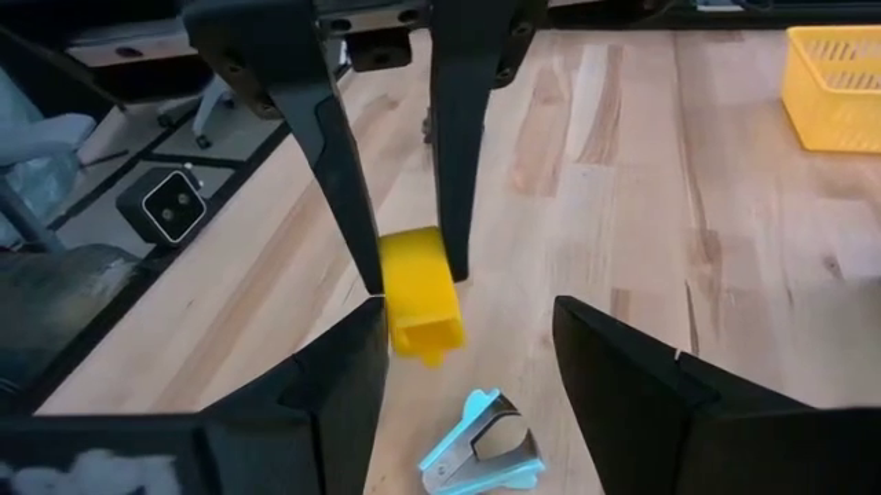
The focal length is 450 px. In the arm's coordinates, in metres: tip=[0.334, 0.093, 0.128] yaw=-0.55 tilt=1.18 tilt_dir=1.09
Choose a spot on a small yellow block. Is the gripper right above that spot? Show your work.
Small yellow block: at (423, 315)
Where the gripper would land: below the image
Gap right in the image ≈ -0.013 m
Gap up in the image ≈ 0.002 m
Image right, in the arm's axes = (cos(yaw), sin(yaw)) = (cos(-0.55), sin(-0.55)) = (0.853, -0.523)
Image up, in the arm's axes = (-sin(yaw), cos(yaw)) = (0.523, 0.853)
Move = gap right · image right + gap up · image up = -0.013 · (0.853, -0.523) + 0.002 · (0.523, 0.853) = (-0.010, 0.009) m
New position = tip + move = (0.334, 0.093) + (-0.010, 0.009) = (0.324, 0.102) m
Length of the move = √((-0.010)² + 0.009²) = 0.013 m
Lined up (within 0.02 m)? 0.013 < 0.02, so yes
